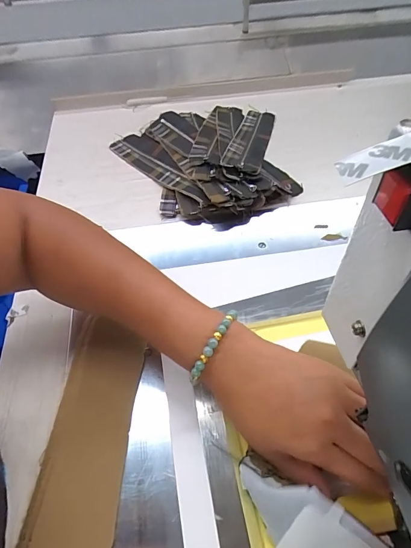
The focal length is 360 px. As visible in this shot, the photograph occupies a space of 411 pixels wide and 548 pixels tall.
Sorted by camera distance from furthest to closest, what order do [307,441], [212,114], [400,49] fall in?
[400,49], [212,114], [307,441]

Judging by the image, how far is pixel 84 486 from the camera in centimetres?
27.9

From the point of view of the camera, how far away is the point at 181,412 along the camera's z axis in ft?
1.01

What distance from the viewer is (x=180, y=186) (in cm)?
50.7

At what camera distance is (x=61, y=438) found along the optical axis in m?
0.30

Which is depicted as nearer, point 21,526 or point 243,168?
point 21,526

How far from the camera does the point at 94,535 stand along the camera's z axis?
0.25 metres

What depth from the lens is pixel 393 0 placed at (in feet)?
3.43

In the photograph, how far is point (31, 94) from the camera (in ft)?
3.20

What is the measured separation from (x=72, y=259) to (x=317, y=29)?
1164 millimetres

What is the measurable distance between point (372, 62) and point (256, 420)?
127.5 centimetres

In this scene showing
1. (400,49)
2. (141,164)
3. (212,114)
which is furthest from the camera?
(400,49)

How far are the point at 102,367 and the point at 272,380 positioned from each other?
6.59 inches

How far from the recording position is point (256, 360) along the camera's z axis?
0.27 metres

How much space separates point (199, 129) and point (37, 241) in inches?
14.24

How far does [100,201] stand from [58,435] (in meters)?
0.34

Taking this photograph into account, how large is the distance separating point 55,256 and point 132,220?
0.21 m

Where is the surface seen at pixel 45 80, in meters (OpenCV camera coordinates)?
(-0.413, -0.500, 0.929)

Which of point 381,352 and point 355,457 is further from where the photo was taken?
point 355,457

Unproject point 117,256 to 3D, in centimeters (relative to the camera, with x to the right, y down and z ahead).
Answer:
(-7.6, -1.5, 31.0)

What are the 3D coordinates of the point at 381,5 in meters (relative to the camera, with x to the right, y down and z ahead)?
(0.517, -0.790, 1.059)

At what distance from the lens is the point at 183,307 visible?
290 mm

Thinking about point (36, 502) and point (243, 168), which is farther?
point (243, 168)
